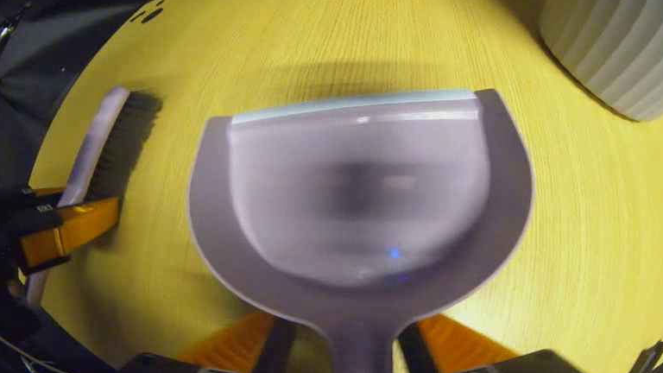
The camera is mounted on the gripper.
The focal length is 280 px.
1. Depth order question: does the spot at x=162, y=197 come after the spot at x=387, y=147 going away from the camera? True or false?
true
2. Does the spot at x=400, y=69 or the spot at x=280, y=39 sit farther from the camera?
spot at x=280, y=39
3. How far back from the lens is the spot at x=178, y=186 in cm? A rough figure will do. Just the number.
20
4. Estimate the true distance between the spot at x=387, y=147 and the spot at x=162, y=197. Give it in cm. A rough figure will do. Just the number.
18
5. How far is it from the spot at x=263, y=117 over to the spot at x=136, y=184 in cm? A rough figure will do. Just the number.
14
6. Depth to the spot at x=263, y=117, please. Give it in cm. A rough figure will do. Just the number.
17
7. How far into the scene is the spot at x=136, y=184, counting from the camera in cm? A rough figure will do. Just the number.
21
